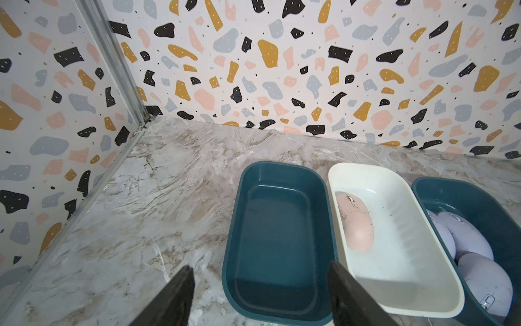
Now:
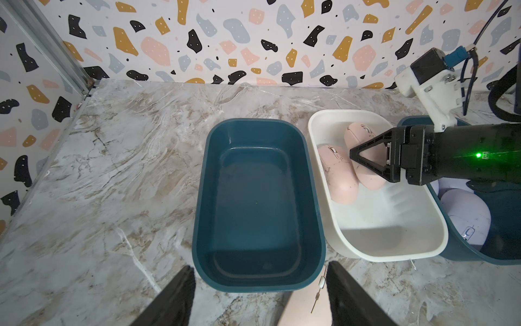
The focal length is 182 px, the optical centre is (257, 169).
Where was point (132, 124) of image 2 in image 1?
[177, 154]
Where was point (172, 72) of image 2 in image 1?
[214, 115]
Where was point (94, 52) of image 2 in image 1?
[157, 95]
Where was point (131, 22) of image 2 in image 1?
[191, 78]
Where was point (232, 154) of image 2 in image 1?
[258, 190]
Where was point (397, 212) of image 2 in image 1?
[413, 268]
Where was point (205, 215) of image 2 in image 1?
[233, 244]
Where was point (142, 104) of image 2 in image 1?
[187, 139]
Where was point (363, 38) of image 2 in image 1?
[381, 104]
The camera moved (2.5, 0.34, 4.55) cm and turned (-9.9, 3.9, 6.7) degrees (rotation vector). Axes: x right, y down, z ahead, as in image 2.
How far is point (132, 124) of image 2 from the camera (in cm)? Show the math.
In image 1: (177, 154)
Lens distortion: small
With the camera's turn undone = (177, 154) rotated by (9.9, -3.9, -6.7) degrees = (156, 131)
Shift in x = 156 − 132 = 24 px
Pixels from centre = 156 − 257 = -101 px
Depth = (focal length × move right − pixels from centre × move ahead) / shift = (182 × 2.5 − (-101) × 4.55) / 24 = (455 − (-459.55)) / 24 = 914.55 / 24 = 38.1 cm
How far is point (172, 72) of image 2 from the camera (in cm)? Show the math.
In image 1: (214, 115)
Lens distortion: small, but non-square pixels can throw off triangulation
Estimated depth ≈ 45.1 cm
